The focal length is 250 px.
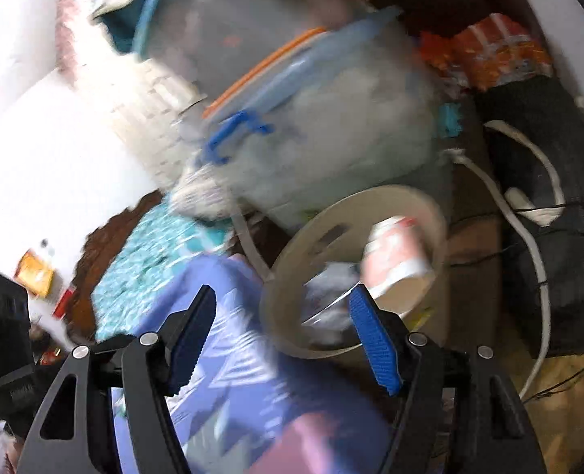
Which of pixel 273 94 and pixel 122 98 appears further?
pixel 122 98

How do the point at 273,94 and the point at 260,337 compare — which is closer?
the point at 260,337

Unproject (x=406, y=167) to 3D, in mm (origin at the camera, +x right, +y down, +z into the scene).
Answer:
(175, -105, 341)

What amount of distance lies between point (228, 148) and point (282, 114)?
134 millimetres

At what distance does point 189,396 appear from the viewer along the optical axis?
243 millimetres

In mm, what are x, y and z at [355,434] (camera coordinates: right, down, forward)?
(45, 136, 128)

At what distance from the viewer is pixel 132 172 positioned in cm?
215.4

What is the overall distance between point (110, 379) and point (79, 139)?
2943 mm

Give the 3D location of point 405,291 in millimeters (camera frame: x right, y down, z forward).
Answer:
(95, 46, 190)

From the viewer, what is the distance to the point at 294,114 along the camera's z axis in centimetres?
31.9

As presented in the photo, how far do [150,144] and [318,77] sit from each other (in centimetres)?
210.1

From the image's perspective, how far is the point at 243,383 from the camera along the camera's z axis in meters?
0.21

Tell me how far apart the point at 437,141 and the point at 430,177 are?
0.16 m

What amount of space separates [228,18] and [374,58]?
9.37 inches

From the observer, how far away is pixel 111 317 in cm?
109.3

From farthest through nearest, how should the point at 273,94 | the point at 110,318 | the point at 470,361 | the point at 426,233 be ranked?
the point at 110,318 > the point at 273,94 > the point at 426,233 > the point at 470,361

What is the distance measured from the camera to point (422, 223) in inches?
9.24

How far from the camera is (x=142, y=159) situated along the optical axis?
7.013ft

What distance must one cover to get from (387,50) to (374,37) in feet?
0.24

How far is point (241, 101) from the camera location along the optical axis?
0.33 meters

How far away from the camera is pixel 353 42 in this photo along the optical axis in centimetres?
22.4

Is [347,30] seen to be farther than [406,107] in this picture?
No

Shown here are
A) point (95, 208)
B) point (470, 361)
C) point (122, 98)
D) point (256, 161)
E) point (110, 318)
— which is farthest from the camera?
point (95, 208)
